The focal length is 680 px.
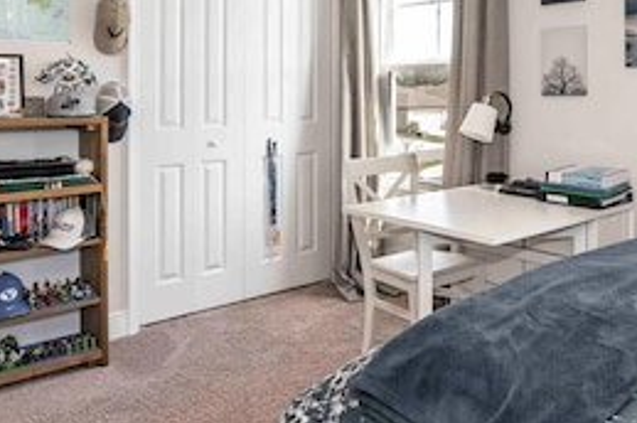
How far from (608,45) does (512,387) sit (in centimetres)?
225

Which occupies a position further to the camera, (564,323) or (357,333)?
(357,333)

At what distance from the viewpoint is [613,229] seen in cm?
288

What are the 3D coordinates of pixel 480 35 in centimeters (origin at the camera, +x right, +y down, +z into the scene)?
(84, -90, 329)

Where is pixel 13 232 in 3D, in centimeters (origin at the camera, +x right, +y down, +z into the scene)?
(-128, 6, 321)

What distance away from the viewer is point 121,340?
3648 millimetres

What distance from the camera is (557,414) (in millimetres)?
1022

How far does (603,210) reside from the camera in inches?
102

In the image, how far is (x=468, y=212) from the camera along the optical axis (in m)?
2.61

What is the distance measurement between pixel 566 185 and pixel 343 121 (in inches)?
70.1

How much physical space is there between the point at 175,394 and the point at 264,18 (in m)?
2.14

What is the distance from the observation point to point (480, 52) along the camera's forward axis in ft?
10.8

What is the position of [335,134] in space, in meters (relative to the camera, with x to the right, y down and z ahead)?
(0.14, -0.51, 4.37)

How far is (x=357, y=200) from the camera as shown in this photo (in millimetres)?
3311

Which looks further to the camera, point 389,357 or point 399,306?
point 399,306

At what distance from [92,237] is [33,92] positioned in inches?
28.5

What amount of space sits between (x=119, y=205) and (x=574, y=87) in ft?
7.63

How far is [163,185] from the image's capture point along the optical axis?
379 cm

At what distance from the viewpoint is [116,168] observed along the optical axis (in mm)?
3604

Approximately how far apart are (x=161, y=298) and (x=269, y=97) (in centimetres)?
127
